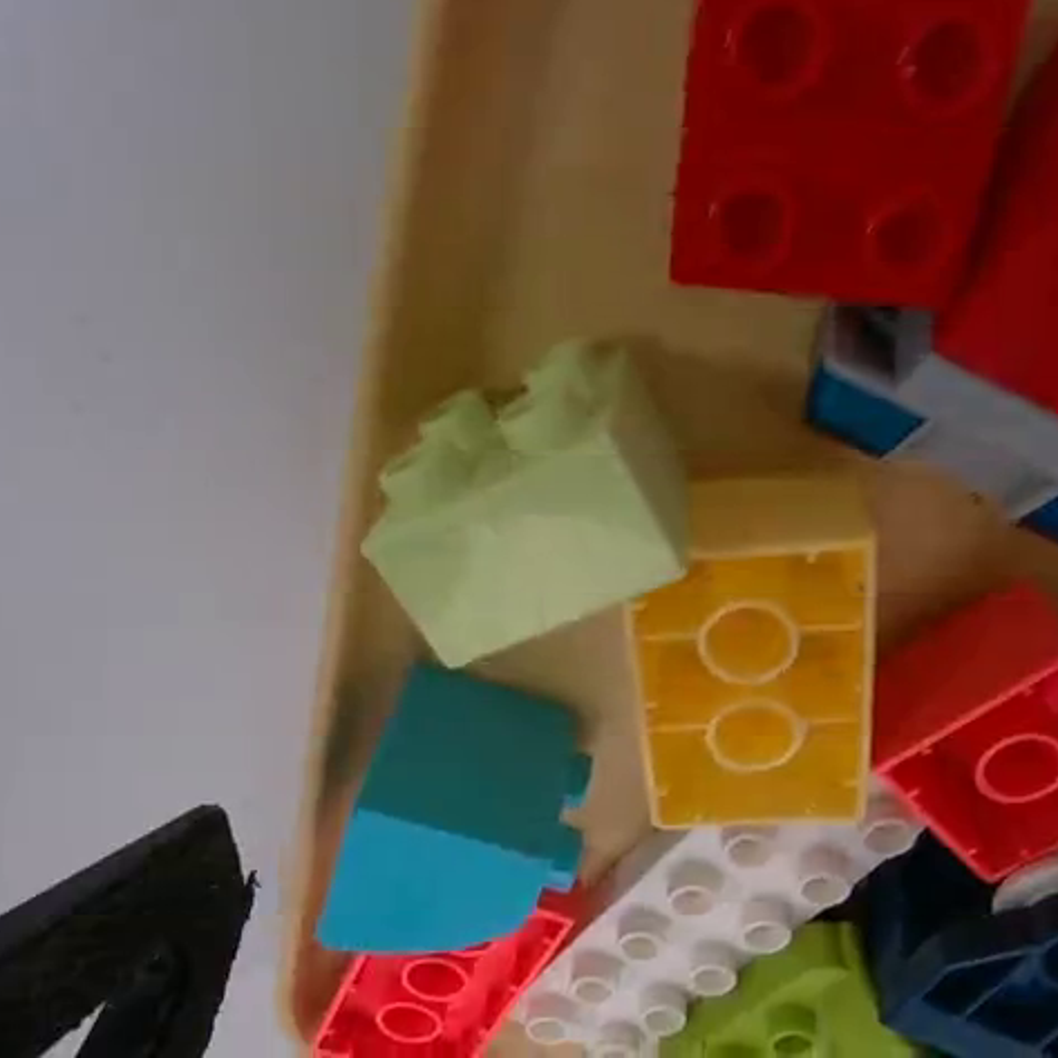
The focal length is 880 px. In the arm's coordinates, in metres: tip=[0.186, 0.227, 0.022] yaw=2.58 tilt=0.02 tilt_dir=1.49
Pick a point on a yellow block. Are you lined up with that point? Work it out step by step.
Yellow block: at (752, 714)
Where the gripper would land: (664, 690)
Error right in the image ≈ 0.012 m
Error up in the image ≈ -0.006 m
Image right, in the arm's axes = (cos(yaw), sin(yaw)) = (cos(2.58), sin(2.58)) = (-0.846, 0.533)
Image up, in the arm's axes = (-sin(yaw), cos(yaw)) = (-0.533, -0.846)
Move = error right × image right + error up × image up = 0.012 × (-0.846, 0.533) + (-0.006) × (-0.533, -0.846) = (-0.007, 0.011) m
Goal = tip + move = (0.186, 0.227) + (-0.007, 0.011) = (0.179, 0.238) m
Length of the move = √((-0.007)² + 0.011²) = 0.013 m
Lined up (within 0.02 m)? 0.013 < 0.02, so yes
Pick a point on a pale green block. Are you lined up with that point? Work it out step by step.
Pale green block: at (537, 511)
Where the gripper would land: (664, 690)
Error right in the image ≈ -0.014 m
Error up in the image ≈ 0.031 m
Image right, in the arm's axes = (cos(yaw), sin(yaw)) = (cos(2.58), sin(2.58)) = (-0.846, 0.533)
Image up, in the arm's axes = (-sin(yaw), cos(yaw)) = (-0.533, -0.846)
Move = error right × image right + error up × image up = -0.014 × (-0.846, 0.533) + 0.031 × (-0.533, -0.846) = (-0.005, -0.034) m
Goal = tip + move = (0.186, 0.227) + (-0.005, -0.034) = (0.181, 0.193) m
Length of the move = √((-0.005)² + (-0.034)²) = 0.034 m
Lined up (within 0.02 m)? 0.034 ≥ 0.02, so no
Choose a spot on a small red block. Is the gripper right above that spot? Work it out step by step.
Small red block: at (1021, 723)
Where the gripper would land: (664, 690)
Error right in the image ≈ 0.050 m
Error up in the image ≈ -0.005 m
Image right, in the arm's axes = (cos(yaw), sin(yaw)) = (cos(2.58), sin(2.58)) = (-0.846, 0.533)
Image up, in the arm's axes = (-sin(yaw), cos(yaw)) = (-0.533, -0.846)
Move = error right × image right + error up × image up = 0.050 × (-0.846, 0.533) + (-0.005) × (-0.533, -0.846) = (-0.040, 0.031) m
Goal = tip + move = (0.186, 0.227) + (-0.040, 0.031) = (0.146, 0.258) m
Length of the move = √((-0.040)² + 0.031²) = 0.051 m
Lined up (within 0.02 m)? 0.051 ≥ 0.02, so no
